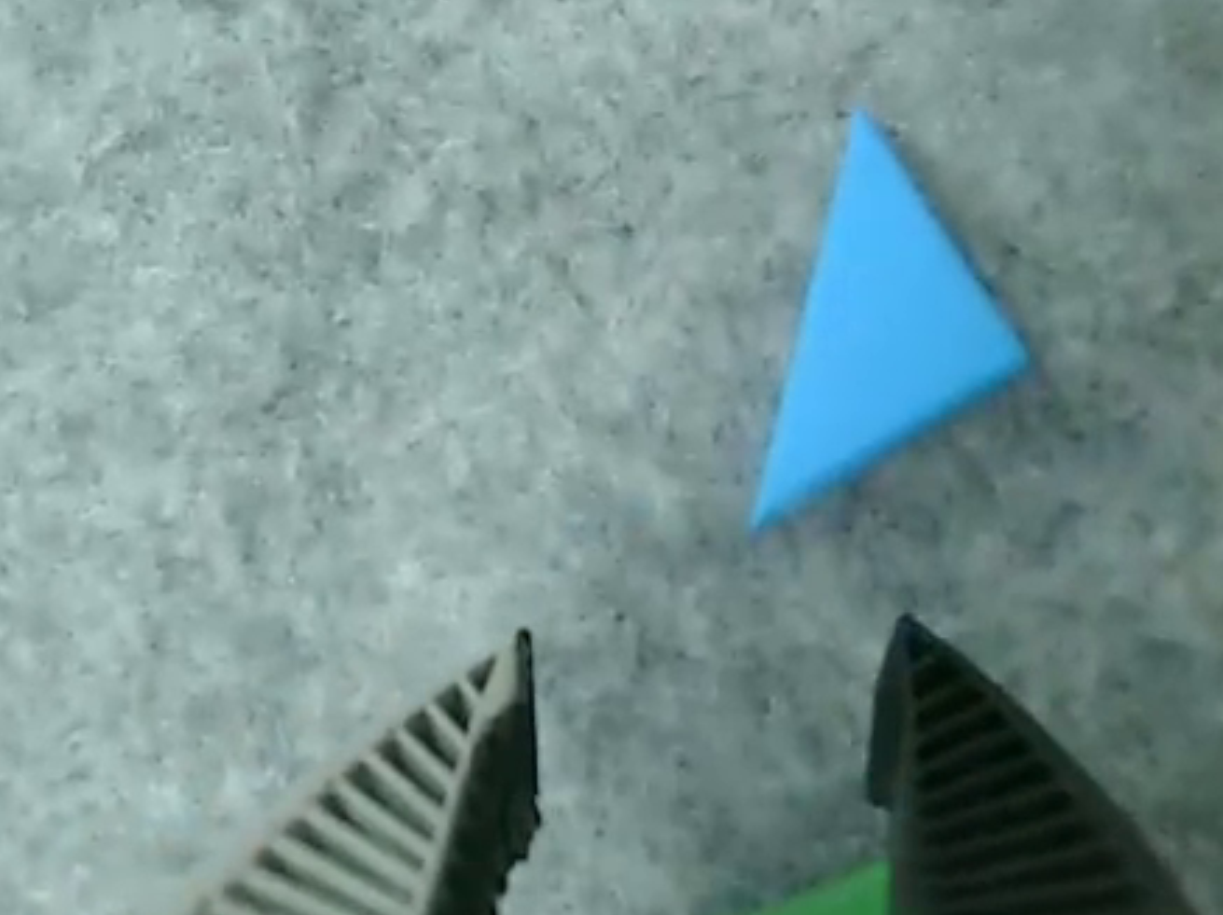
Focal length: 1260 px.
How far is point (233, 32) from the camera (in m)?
0.162
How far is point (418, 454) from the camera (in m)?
0.150
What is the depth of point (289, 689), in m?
0.149
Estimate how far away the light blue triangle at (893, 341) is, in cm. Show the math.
Actual size ≈ 2.4 cm
Edge pixels: (802, 318), (1019, 373)
Size in pixels = √((1019 − 802)² + (373 − 318)²) = 224 px
Depth = focal length × actual size / size in pixels = 1260 × 2.4 / 224 = 13.5 cm
